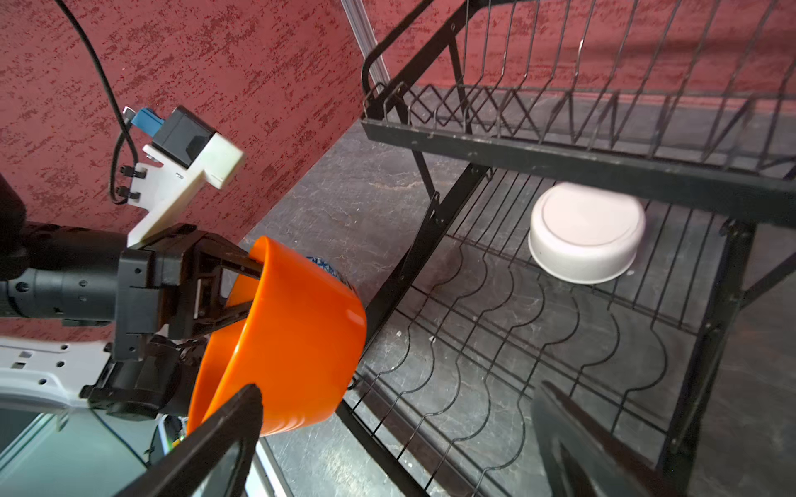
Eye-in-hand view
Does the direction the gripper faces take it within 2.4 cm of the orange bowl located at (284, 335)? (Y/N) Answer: N
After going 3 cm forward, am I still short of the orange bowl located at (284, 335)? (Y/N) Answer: Y
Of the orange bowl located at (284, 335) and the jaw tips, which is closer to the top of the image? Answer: the orange bowl located at (284, 335)
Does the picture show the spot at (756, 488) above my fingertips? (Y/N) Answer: N
